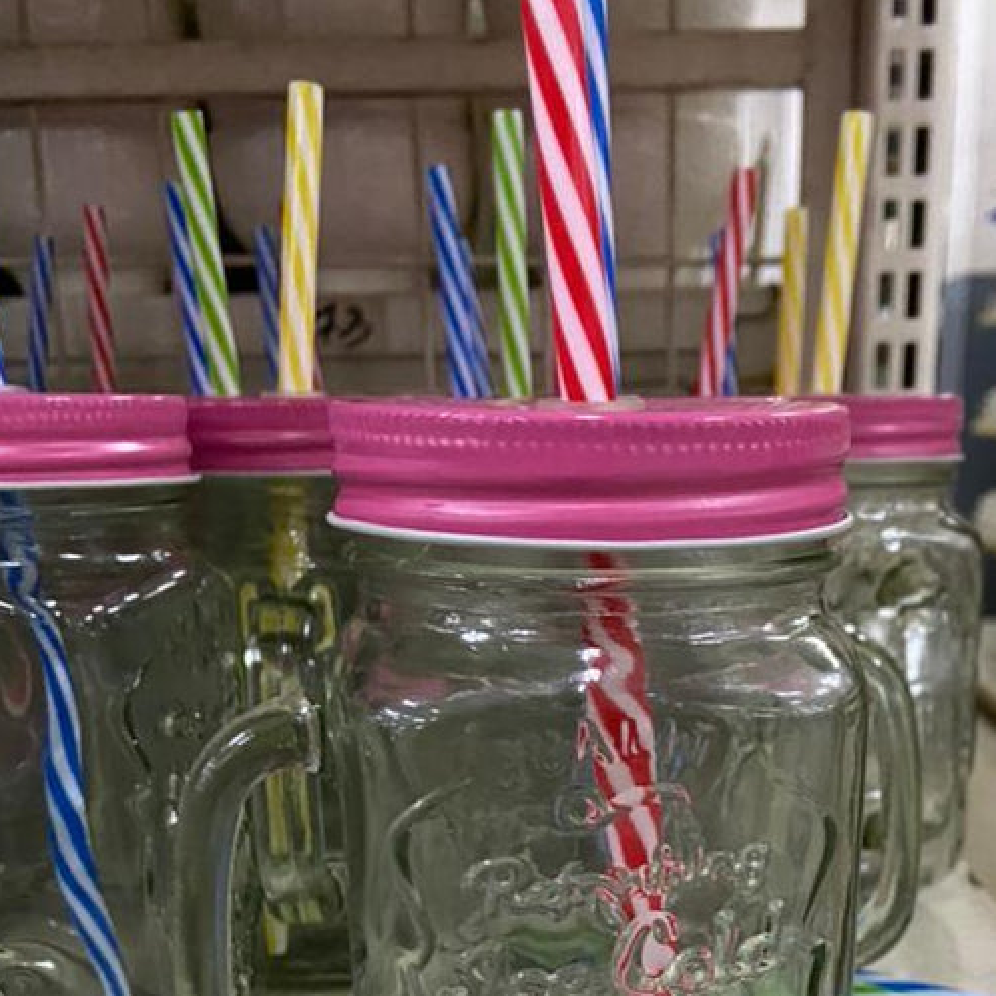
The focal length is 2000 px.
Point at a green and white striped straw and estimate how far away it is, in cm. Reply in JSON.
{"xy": [513, 252], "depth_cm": 44.3}
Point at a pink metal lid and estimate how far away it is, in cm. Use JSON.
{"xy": [589, 468], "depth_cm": 29.6}
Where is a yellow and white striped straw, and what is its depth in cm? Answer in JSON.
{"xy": [302, 235], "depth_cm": 38.5}
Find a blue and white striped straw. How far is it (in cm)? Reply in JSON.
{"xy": [17, 513], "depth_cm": 36.9}
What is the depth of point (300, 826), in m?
0.414
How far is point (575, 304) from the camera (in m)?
0.315
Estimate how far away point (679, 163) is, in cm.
50.3
